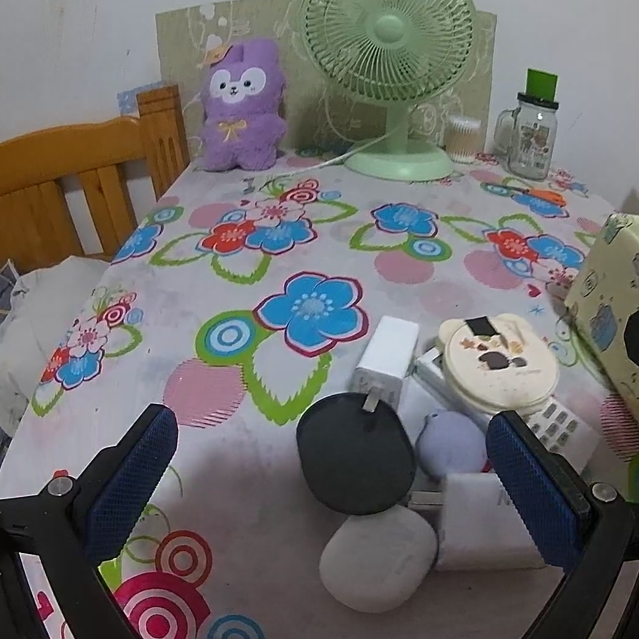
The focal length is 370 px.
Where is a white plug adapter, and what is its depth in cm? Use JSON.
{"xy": [386, 357], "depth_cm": 19.7}
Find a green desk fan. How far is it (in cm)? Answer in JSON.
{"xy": [389, 60], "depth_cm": 36.4}
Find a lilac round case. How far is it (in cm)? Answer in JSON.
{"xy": [450, 441], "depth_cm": 18.1}
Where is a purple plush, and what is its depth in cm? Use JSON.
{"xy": [241, 108], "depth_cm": 48.6}
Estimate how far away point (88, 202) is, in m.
0.618
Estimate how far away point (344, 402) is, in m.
0.196
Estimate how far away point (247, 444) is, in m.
0.194
